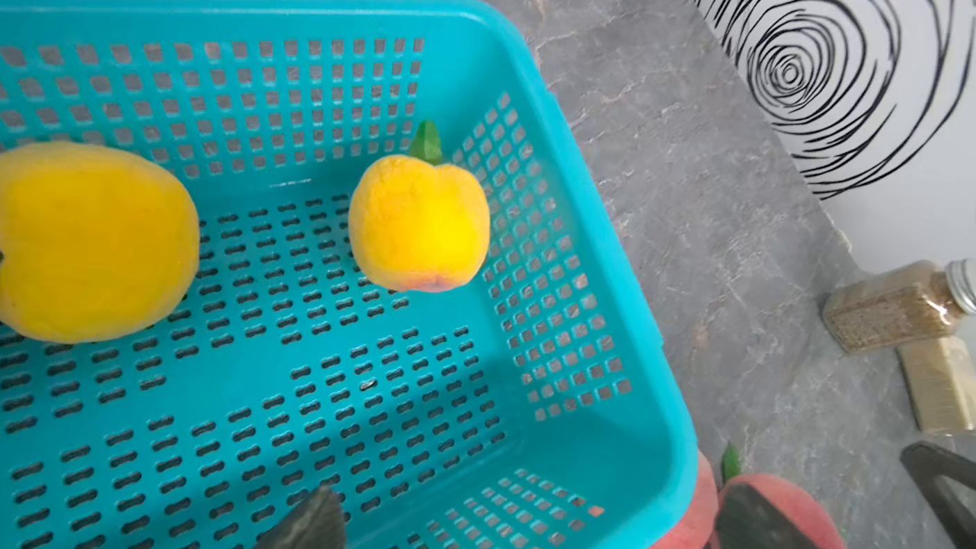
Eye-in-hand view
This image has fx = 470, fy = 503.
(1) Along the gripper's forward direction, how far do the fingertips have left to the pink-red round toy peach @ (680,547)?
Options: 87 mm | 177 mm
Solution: 87 mm
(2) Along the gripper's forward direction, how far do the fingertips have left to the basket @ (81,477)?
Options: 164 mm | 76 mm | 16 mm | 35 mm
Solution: 76 mm
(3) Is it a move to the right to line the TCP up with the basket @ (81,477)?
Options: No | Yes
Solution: No
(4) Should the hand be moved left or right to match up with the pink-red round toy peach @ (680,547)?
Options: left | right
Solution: right
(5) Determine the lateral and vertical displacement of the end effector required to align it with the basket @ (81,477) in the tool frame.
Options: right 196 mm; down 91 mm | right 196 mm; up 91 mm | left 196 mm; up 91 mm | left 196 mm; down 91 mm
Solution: left 196 mm; down 91 mm
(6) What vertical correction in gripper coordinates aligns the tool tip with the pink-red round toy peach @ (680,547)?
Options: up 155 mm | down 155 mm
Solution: down 155 mm
